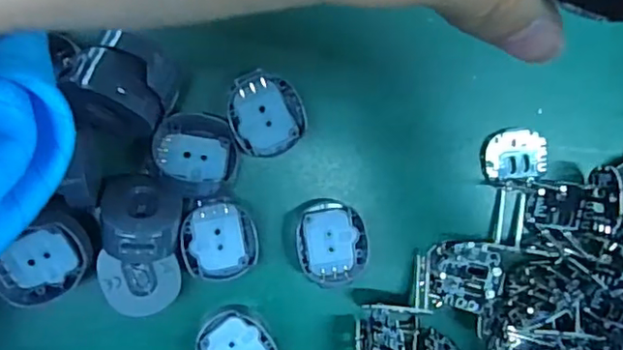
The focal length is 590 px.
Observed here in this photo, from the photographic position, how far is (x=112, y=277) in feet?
0.61

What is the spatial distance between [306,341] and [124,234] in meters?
0.08

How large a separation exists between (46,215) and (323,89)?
10.3cm

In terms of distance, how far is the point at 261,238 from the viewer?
210 millimetres

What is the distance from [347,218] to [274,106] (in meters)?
0.05

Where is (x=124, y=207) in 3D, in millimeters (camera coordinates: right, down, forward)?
(-58, 10, 182)

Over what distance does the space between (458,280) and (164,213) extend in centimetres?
10.4

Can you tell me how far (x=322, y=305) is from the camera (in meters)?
0.21

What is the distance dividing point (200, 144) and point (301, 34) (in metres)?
0.06

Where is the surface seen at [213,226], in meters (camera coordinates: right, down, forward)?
(-0.033, 0.017, 0.198)

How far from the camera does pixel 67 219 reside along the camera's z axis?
17.7cm

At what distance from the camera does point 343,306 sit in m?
0.21

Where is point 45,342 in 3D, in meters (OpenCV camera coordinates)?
(-0.092, 0.058, 0.202)

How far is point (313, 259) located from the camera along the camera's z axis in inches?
8.06

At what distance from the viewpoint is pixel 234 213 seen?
0.20 m

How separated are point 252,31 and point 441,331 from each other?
0.424 feet

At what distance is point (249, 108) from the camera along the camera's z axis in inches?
7.80

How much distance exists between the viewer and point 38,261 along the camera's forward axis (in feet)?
0.59
